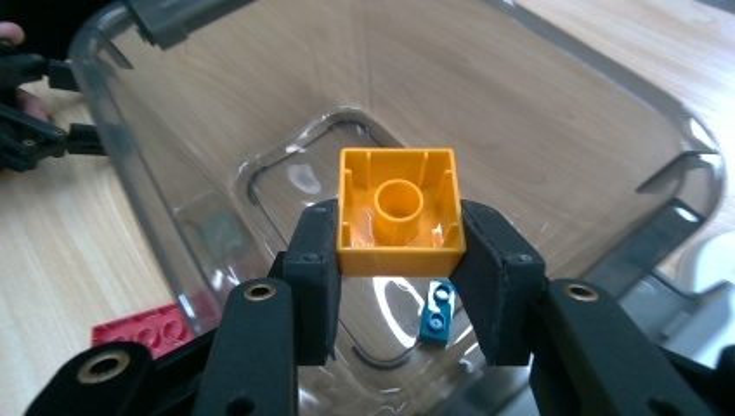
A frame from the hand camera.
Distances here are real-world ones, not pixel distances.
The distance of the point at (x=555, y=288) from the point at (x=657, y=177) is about 8 cm.
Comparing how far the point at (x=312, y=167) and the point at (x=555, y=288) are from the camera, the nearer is the point at (x=555, y=288).
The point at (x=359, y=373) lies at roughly 21 cm from the camera.
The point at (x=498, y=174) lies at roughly 25 cm from the camera.
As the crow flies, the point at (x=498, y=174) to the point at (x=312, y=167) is 13 cm.
